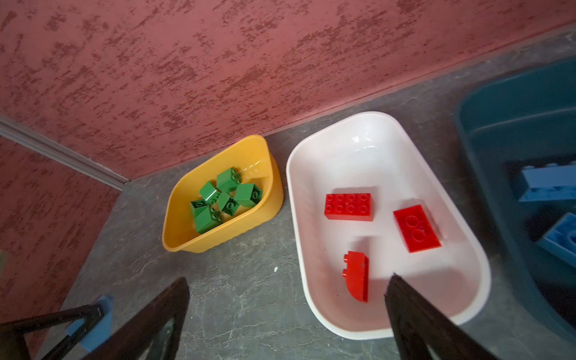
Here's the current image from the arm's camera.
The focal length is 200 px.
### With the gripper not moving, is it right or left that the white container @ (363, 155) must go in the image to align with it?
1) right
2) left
2

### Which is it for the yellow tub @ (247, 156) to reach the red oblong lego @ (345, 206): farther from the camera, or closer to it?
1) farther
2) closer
2

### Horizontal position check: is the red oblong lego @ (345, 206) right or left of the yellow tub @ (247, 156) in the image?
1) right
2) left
1

